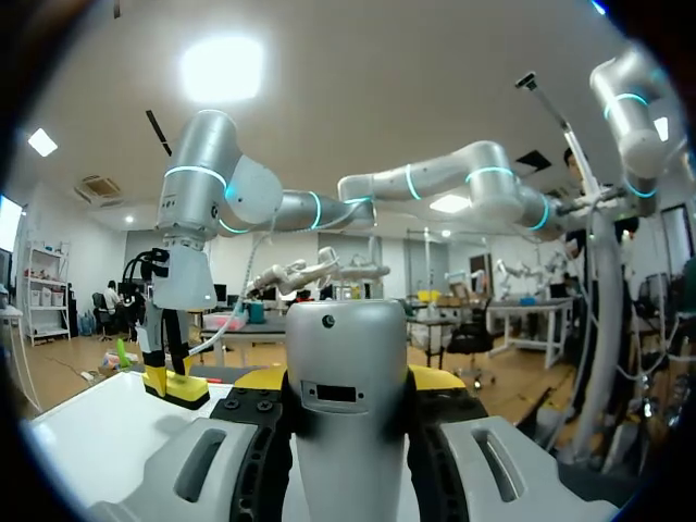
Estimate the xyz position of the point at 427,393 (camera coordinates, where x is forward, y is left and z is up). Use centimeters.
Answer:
(7.4, -2.8, -4.6)

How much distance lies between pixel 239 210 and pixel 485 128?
2677mm

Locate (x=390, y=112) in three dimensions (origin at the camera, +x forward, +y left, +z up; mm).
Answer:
(1856, -366, 1531)

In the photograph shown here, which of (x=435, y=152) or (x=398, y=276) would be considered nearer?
(x=435, y=152)

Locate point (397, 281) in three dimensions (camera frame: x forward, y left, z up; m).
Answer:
(5.225, -1.009, -0.277)

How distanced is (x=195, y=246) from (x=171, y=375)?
0.658 feet

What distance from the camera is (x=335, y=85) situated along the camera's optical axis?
150.1cm

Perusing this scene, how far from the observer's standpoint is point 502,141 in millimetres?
2019

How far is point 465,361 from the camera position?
8.672 ft

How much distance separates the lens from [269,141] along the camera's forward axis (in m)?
2.211

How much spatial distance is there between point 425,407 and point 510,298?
3.794 metres

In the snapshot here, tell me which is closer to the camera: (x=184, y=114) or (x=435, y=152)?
(x=184, y=114)

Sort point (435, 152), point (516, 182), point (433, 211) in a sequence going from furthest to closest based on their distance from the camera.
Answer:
point (433, 211)
point (435, 152)
point (516, 182)

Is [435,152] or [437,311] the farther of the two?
[437,311]

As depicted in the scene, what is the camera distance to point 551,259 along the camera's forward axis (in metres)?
2.136

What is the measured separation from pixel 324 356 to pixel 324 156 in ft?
9.615

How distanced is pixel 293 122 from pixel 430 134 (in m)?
1.473

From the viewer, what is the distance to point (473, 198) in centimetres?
45.9

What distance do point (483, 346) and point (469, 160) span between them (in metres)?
2.012

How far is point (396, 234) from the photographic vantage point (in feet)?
17.102

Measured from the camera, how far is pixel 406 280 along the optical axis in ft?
17.224

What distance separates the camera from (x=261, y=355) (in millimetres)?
2931

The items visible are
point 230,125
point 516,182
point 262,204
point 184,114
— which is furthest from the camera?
point 184,114
